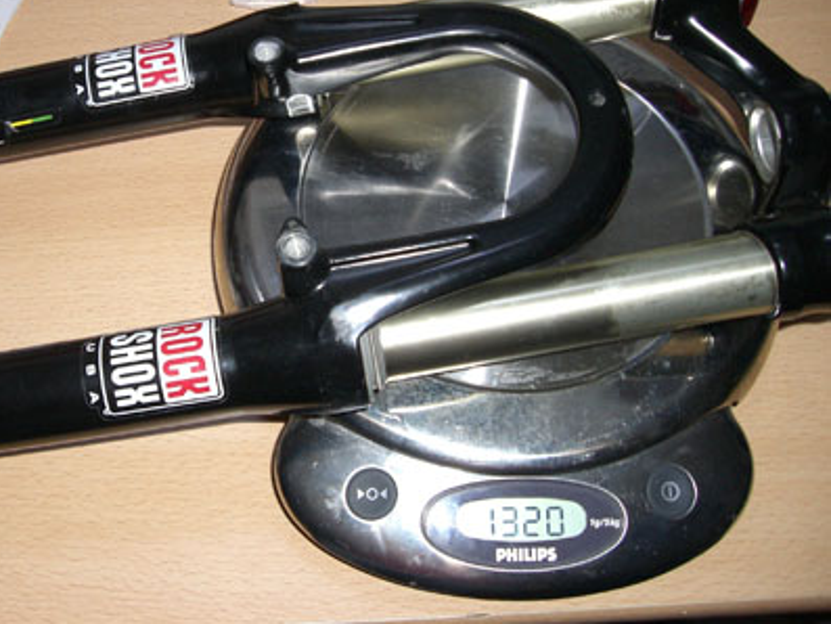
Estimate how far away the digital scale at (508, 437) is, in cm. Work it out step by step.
Edge pixels: (212, 213), (754, 213)
Physical span ≈ 22.0 cm
Span in pixels = 754 − 212 = 542 px
Focal length ≈ 1220 px
Depth = focal length × physical span / span in pixels = 1220 × 22.0 / 542 = 49.5 cm
